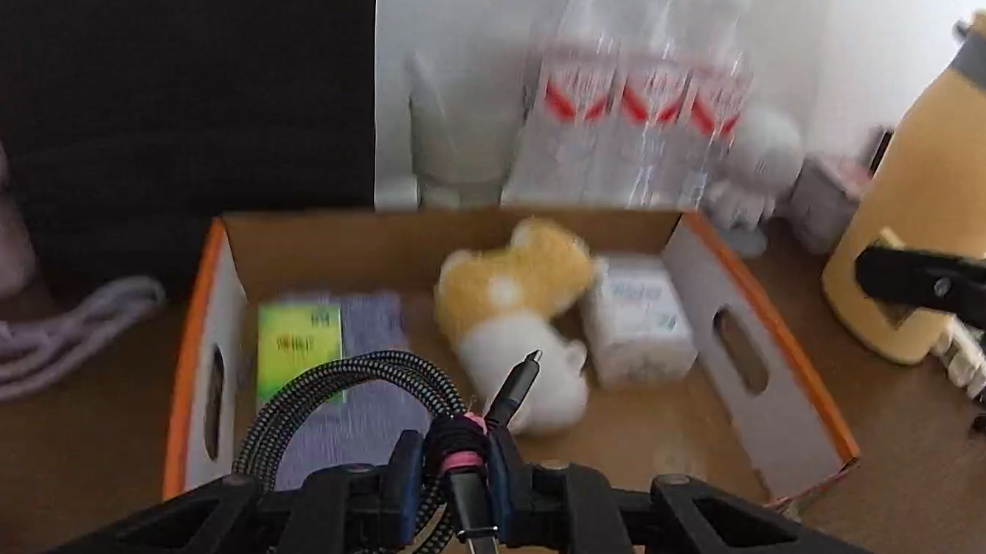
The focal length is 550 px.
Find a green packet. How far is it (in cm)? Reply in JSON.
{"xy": [301, 341], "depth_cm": 30.1}
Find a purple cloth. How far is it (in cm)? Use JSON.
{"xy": [371, 323], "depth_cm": 33.6}
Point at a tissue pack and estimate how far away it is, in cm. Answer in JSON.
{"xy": [644, 323], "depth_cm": 31.6}
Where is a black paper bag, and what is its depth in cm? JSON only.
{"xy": [179, 35], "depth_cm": 23.9}
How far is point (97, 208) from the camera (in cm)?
29.5
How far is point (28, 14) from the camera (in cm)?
20.3
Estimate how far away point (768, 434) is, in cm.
28.3
